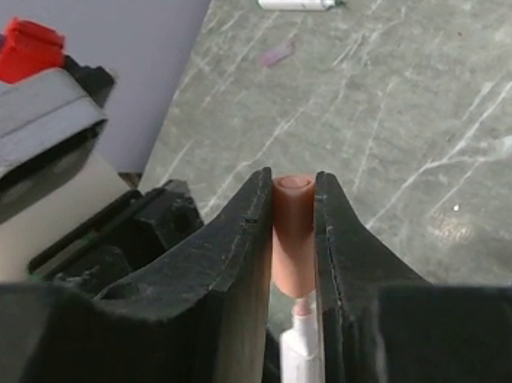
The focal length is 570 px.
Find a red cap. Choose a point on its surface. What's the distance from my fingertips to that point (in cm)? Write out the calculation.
Where the fingertips would meet: at (293, 186), depth ≈ 14.9 cm
Red cap: at (292, 243), depth ≈ 14.2 cm
Forward = object depth − fingertip depth = 14.2 − 14.9 = -0.7 cm
Right of the fingertips ≈ 0.0 cm
Down from the fingertips ≈ 1.3 cm
Total distance = √(forward² + right² + down²) = √((-0.7)² + 0.0² + 1.3²) = 1.5 cm
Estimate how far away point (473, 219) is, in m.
0.397
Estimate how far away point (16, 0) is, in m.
0.553
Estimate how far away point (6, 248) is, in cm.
18.1
